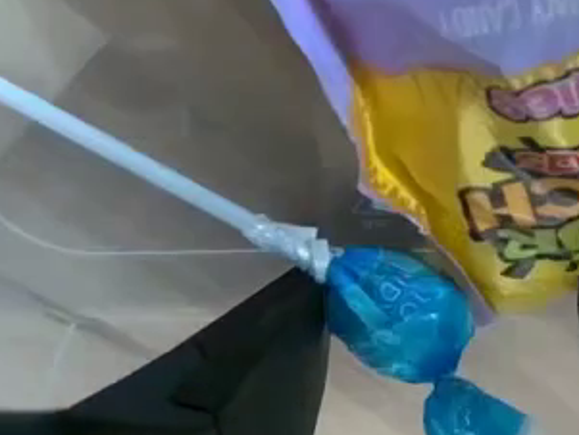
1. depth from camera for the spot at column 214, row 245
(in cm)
About 11 cm
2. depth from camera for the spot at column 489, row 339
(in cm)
About 12 cm
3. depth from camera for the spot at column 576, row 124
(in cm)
About 7 cm
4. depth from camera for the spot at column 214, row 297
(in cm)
About 11 cm
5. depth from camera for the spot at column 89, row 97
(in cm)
About 9 cm
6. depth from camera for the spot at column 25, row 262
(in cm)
About 11 cm
